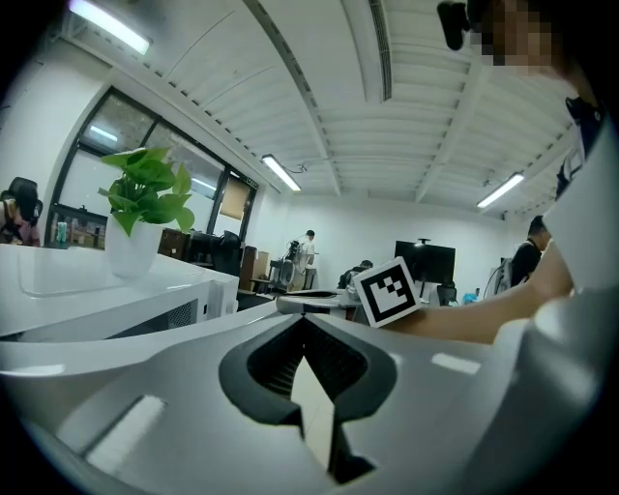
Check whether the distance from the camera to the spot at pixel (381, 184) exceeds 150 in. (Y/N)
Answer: N
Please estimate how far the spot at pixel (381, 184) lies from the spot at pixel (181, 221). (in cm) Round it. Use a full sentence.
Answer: The distance from the spot at pixel (381, 184) to the spot at pixel (181, 221) is 347 cm.
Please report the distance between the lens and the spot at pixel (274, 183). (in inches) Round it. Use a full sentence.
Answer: Relative to the camera, the spot at pixel (274, 183) sits at a depth of 136 in.
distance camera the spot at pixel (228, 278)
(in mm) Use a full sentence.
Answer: The camera is separated from the spot at pixel (228, 278) by 334 mm.
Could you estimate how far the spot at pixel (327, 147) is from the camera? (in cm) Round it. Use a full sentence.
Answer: Measured from the camera, the spot at pixel (327, 147) is 207 cm away.
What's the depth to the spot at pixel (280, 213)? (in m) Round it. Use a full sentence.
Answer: From where the picture was taken, the spot at pixel (280, 213) is about 3.78 m away.
